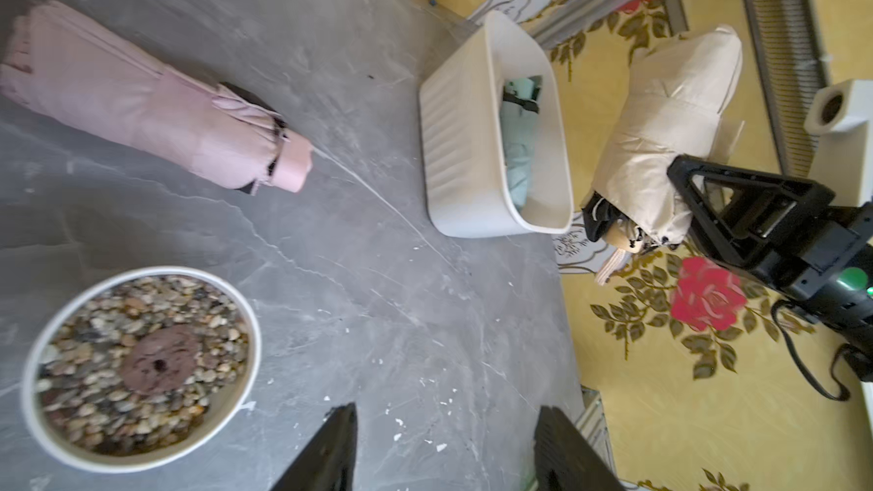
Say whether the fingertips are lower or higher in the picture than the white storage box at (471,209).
lower
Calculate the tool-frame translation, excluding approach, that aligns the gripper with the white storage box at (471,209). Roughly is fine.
3 cm to the right / 5 cm down
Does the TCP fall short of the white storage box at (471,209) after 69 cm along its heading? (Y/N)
N
